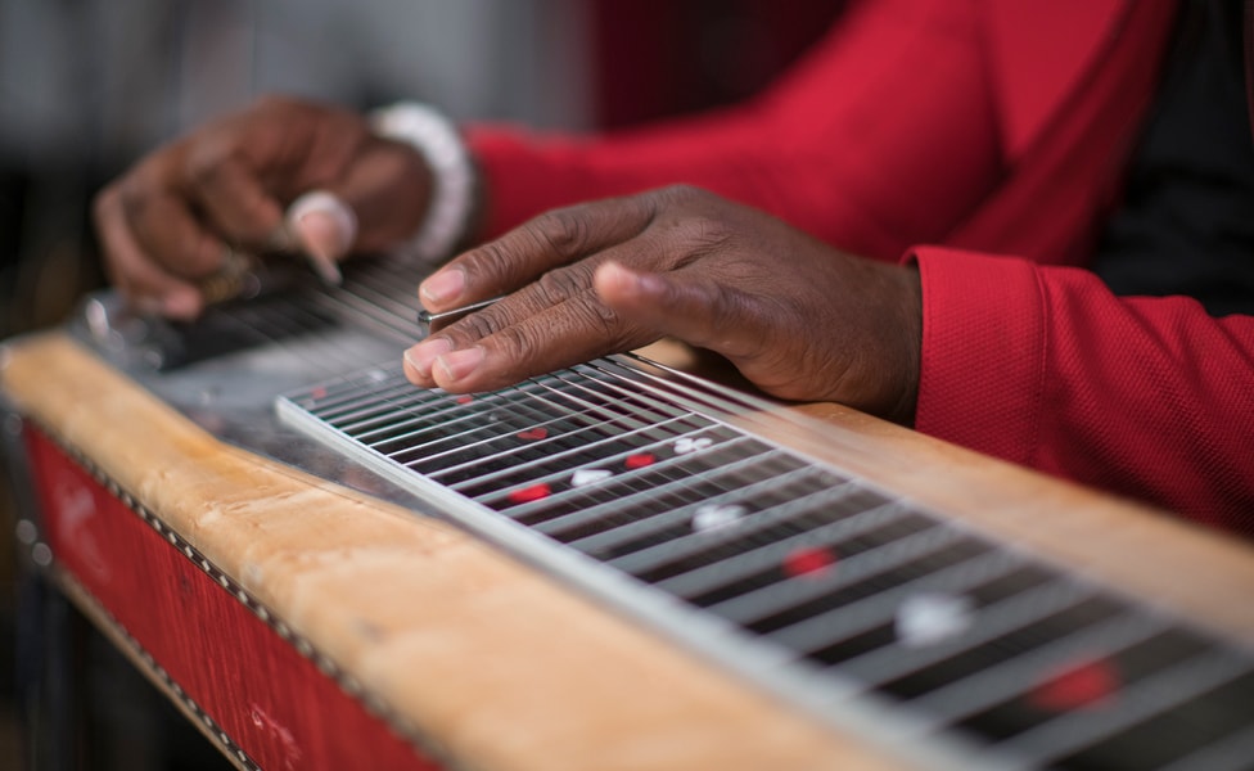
### camera to the shirt cuff at (980, 352) distance pls
approx. 60.4 centimeters

### Report the depth value at the spot at (1249, 176).
approx. 74.7 centimeters

### Camera distance of the spot at (512, 468)?
approx. 57.1 centimeters

### Work out how far the shirt cuff at (980, 352) is from the spot at (512, 468).
approx. 17.7 centimeters

